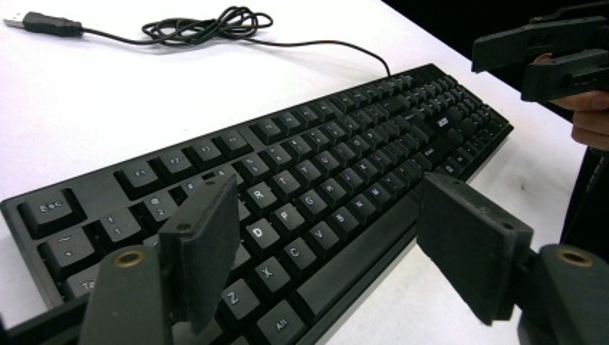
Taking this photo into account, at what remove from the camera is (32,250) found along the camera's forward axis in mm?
123

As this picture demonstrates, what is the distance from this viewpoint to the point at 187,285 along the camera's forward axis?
6.8 cm

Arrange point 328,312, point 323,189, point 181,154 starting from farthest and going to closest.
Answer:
point 323,189
point 181,154
point 328,312

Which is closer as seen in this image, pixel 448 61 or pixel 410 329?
pixel 410 329

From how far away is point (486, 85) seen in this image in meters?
0.468

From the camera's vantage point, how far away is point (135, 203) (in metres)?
0.149

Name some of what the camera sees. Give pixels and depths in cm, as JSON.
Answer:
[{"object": "keyboard", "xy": [323, 166], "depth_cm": 20.6}]

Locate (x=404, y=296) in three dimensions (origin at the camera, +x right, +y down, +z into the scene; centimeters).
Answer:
(6.0, 7.4, 18.6)

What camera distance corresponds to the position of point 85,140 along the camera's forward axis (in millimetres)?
184

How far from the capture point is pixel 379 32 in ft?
1.518

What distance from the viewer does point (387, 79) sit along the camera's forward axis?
326 millimetres

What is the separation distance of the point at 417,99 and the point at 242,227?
236 millimetres

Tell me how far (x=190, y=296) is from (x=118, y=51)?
0.250m

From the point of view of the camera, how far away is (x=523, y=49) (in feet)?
0.737

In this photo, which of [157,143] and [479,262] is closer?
[479,262]

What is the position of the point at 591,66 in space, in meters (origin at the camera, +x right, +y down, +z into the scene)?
(0.165, -0.061, 0.179)

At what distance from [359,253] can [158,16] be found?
0.288m

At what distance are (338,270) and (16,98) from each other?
21.6cm
